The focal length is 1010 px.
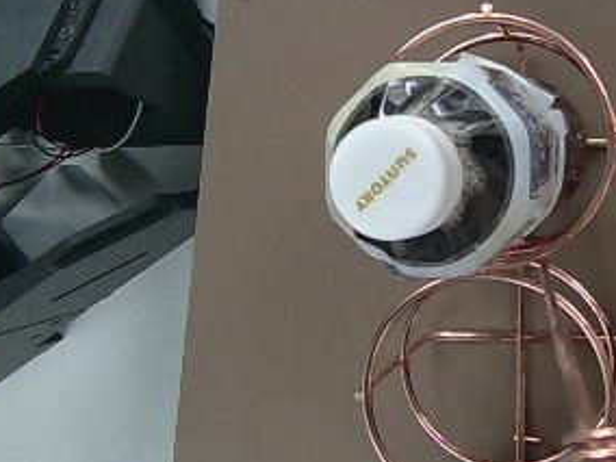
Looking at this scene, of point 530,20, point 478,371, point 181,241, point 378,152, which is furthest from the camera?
point 181,241

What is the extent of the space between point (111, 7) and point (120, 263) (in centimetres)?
12.7

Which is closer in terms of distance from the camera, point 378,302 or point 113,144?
point 378,302

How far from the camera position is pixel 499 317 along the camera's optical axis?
44.9 cm

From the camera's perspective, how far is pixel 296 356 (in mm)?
478

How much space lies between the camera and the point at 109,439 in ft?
1.996

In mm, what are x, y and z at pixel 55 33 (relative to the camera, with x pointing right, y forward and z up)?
(-111, 466, 88)

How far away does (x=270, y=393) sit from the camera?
0.482 meters

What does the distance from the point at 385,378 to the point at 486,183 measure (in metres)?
0.212

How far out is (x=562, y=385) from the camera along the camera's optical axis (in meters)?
0.442

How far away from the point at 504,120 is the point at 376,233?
0.048m

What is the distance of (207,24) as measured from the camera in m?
0.585

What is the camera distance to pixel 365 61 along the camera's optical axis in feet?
1.507

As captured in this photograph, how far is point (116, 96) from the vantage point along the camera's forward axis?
0.528 metres

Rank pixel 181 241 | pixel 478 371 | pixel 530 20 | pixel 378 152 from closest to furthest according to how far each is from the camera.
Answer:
pixel 378 152 < pixel 530 20 < pixel 478 371 < pixel 181 241

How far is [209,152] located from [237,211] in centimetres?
3.0

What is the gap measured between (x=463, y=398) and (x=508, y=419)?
23 mm

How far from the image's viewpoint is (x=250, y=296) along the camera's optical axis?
1.580 ft

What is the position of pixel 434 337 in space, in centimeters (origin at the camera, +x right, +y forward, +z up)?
(5.7, 45.4, -4.8)

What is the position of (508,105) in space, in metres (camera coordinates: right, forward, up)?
(0.055, 0.275, 0.035)

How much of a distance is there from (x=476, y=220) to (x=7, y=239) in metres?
0.396

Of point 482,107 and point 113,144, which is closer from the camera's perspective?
point 482,107

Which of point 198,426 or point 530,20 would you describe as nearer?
point 530,20
